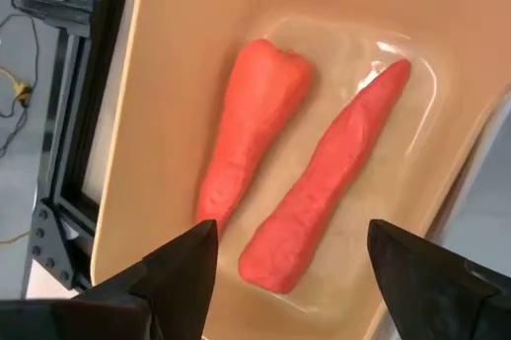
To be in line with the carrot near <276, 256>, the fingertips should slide 0.3 centimeters to the left.
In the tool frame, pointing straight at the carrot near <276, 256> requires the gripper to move down.
